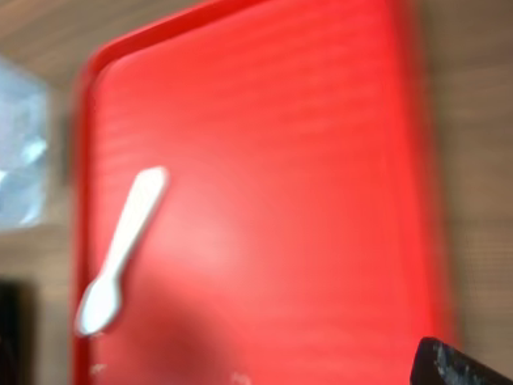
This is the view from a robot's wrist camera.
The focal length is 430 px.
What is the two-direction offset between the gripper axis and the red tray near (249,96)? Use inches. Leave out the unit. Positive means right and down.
1.2, -0.2
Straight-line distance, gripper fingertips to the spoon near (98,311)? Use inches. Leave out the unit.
12.2
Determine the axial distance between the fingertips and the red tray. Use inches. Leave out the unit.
10.8
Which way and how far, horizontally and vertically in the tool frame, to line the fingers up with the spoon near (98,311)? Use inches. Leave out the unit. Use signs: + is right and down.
-4.0, 7.0
